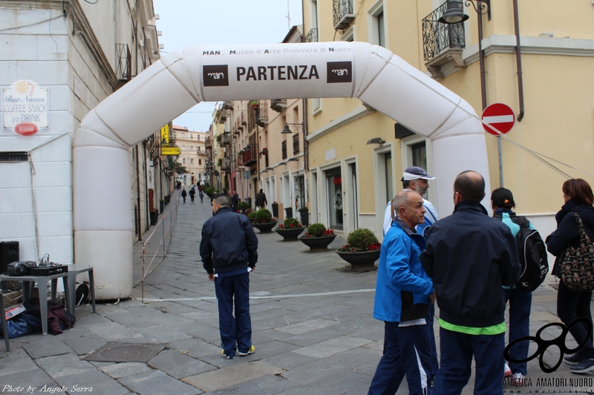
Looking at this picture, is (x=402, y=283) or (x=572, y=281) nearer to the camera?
(x=402, y=283)

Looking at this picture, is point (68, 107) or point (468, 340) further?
point (68, 107)

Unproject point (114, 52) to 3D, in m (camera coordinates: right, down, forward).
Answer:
(-4.74, -3.77, 12.95)

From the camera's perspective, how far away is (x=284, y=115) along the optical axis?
25047 millimetres

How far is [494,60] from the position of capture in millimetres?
8555

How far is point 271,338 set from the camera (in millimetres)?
5656

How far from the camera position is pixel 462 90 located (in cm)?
950

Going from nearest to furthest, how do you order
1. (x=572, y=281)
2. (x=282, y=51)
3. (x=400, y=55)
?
(x=572, y=281)
(x=282, y=51)
(x=400, y=55)

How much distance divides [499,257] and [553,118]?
7.03 m

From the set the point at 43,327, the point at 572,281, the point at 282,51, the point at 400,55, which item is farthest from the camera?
the point at 400,55

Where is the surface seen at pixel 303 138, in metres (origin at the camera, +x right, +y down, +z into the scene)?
(0.27, -2.50, 21.25)

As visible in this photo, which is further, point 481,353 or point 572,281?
point 572,281

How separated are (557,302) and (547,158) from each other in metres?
4.86

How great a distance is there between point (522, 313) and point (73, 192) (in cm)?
618

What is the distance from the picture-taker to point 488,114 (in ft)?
24.4

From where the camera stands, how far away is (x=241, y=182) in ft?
143

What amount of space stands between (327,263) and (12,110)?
22.7ft

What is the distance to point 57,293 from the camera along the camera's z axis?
7.22 meters

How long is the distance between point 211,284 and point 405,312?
6.55 meters

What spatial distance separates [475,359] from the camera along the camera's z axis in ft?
9.62

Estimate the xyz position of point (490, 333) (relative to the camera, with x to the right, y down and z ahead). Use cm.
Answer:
(111, 78, 285)

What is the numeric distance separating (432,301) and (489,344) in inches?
18.4

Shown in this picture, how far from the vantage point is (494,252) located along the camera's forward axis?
9.15 ft
